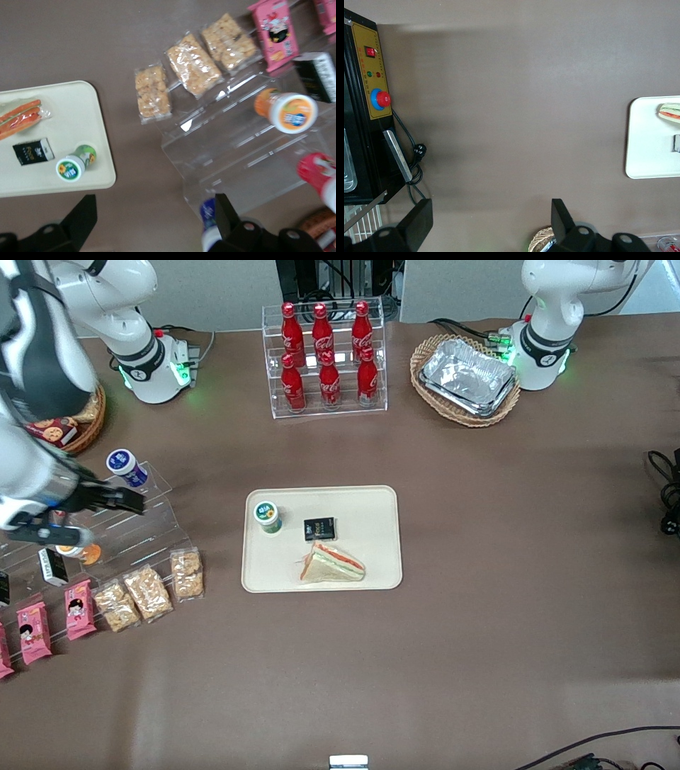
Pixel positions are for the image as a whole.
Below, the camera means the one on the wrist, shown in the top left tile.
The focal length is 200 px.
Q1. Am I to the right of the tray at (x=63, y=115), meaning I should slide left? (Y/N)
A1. Y

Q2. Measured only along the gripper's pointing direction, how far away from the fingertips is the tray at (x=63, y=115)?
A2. Approximately 0.319 m.

